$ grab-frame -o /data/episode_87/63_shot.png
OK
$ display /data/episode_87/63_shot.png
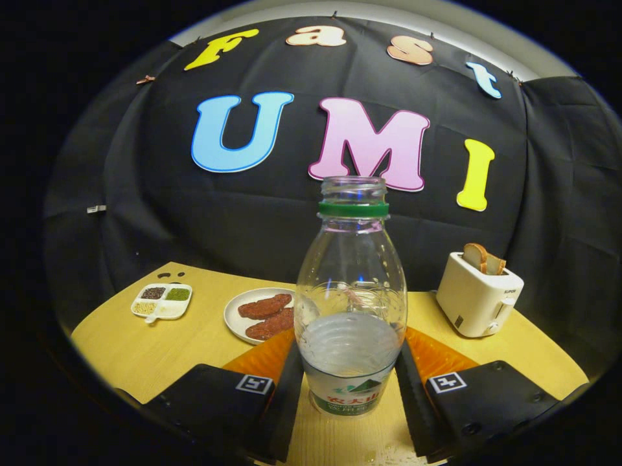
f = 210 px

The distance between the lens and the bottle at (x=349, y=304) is 8 centimetres.
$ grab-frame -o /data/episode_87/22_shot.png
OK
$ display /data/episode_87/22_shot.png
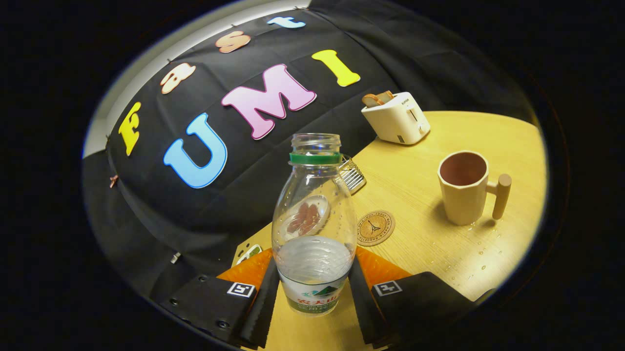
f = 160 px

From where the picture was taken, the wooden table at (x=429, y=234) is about 20 centimetres away.
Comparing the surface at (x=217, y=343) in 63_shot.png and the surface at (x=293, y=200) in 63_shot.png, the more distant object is the surface at (x=293, y=200) in 63_shot.png.
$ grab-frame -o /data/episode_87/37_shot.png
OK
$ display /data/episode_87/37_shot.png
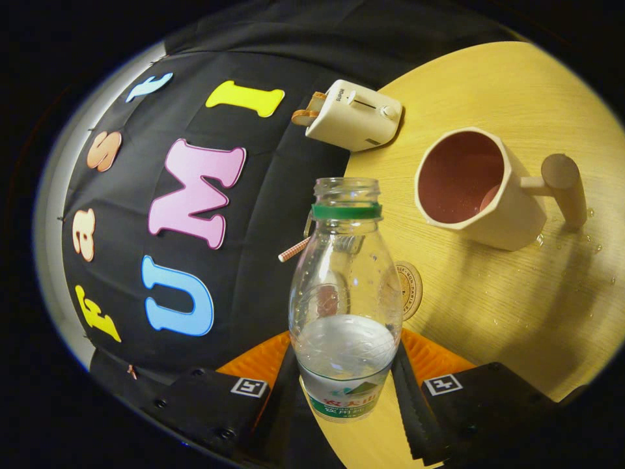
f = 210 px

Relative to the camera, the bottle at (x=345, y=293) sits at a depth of 9 centimetres.
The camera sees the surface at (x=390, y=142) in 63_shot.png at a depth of 54 centimetres.
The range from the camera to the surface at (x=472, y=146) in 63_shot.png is 54 centimetres.
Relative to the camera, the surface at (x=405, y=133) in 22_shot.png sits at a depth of 40 centimetres.
